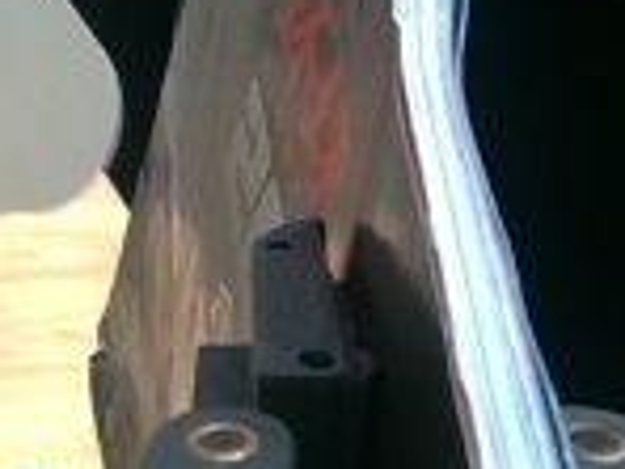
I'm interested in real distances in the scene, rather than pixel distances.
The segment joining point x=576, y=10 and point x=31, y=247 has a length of 86.4 centimetres.
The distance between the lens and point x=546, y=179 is 123.4 centimetres.
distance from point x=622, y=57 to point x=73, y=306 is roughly 86.9 centimetres
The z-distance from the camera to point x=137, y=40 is 162.0 centimetres.
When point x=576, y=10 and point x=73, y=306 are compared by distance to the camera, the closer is point x=73, y=306.
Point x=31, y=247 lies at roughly 55.6 centimetres from the camera.
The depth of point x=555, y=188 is 123.1 centimetres.
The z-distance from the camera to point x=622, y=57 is 118.1 centimetres.
